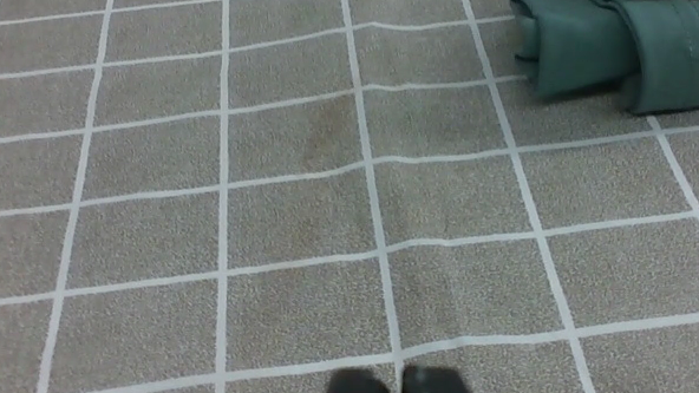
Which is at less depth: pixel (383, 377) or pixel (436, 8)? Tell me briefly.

Pixel (383, 377) is closer.

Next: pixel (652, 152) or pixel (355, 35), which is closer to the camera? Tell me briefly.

The closer one is pixel (652, 152).

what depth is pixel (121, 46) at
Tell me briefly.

It's about 41 cm away.

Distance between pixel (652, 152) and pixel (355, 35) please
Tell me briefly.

Around 12 cm, point to point.

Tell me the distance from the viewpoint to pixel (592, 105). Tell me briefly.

Somewhere near 36 cm.

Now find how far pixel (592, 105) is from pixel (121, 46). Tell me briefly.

Looks like 18 cm.

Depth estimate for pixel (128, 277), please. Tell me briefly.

Depth: 32 cm.

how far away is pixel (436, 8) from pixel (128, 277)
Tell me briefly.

The distance is about 17 cm.

